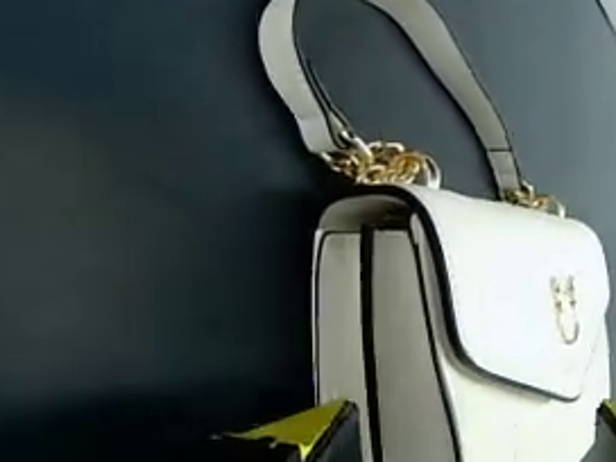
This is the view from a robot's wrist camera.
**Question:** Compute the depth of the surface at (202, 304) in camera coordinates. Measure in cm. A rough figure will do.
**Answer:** 14 centimeters.

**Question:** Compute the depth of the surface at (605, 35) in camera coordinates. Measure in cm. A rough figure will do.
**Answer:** 57 centimeters.

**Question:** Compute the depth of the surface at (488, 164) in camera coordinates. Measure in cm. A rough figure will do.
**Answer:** 27 centimeters.

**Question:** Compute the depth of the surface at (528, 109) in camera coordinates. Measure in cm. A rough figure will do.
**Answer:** 32 centimeters.

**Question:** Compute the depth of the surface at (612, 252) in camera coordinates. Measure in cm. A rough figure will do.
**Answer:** 51 centimeters.

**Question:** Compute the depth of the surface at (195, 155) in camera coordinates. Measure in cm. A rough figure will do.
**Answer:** 14 centimeters.

